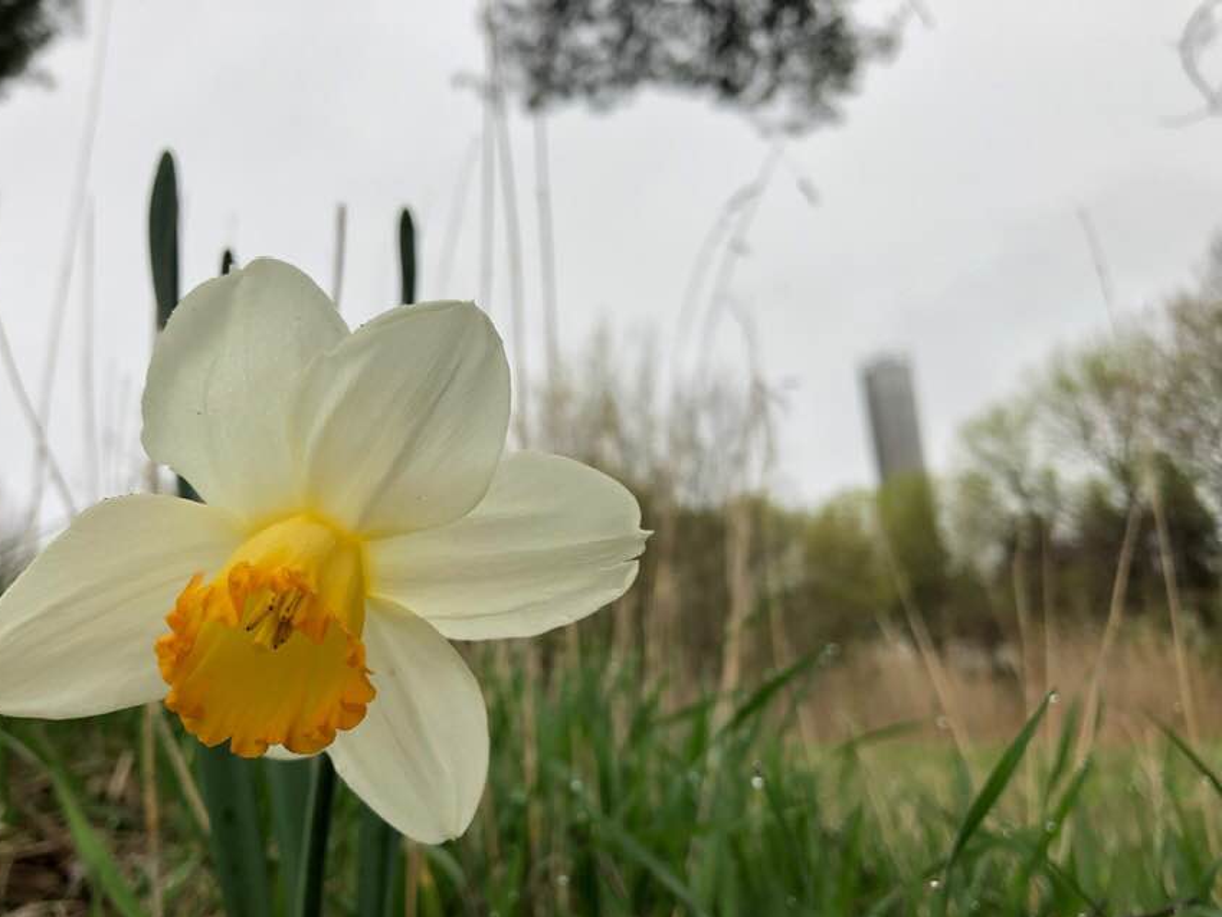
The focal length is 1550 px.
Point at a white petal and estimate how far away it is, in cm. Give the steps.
Pixel: (518, 553)
Edges: (374, 593), (639, 513)
Apparent size = sqrt((639 - 374)^2 + (593 - 513)^2) = 277 px
Real size: about 3.4 cm
Distance = focal length * real size / apparent size = 1550 * 3.4 / 277 = 19.0 cm
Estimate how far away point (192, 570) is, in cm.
19.3
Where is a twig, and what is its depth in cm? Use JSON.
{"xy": [12, 366], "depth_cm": 28.2}
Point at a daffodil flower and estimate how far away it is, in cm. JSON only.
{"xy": [317, 547], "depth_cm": 18.9}
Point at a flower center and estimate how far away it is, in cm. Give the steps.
Pixel: (272, 642)
Edges: (218, 743), (333, 527)
Apparent size = sqrt((333 - 218)^2 + (743 - 527)^2) = 245 px
Real size: about 3.0 cm
Distance = focal length * real size / apparent size = 1550 * 3.0 / 245 = 19.0 cm
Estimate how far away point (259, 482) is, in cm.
19.1
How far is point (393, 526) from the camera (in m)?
0.19
